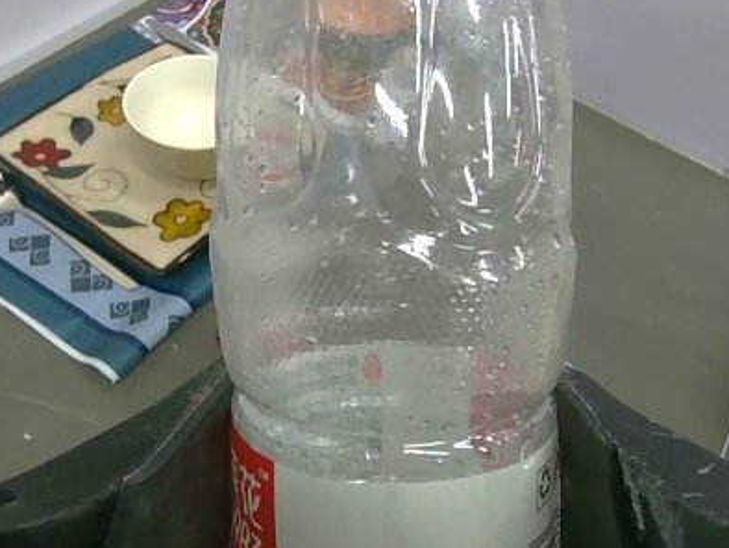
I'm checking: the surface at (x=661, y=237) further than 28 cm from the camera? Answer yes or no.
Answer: Yes.
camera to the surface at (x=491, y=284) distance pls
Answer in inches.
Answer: 3.6 in.
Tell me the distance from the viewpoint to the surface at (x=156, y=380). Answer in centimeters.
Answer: 52.1 cm.
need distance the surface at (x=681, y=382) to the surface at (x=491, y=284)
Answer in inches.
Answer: 20.9 in.
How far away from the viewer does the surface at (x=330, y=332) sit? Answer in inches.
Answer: 3.7 in.
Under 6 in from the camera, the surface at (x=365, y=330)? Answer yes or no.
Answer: Yes.
